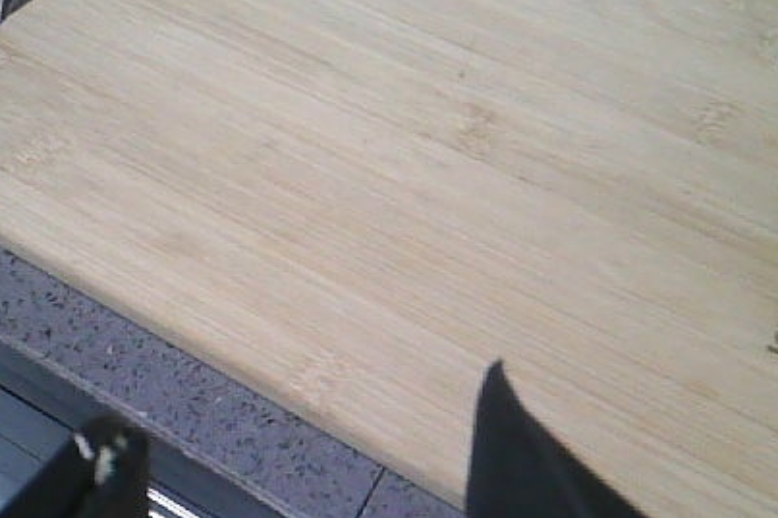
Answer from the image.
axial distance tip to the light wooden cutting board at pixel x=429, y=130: 24 cm
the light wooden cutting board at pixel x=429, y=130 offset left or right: Right 5 cm
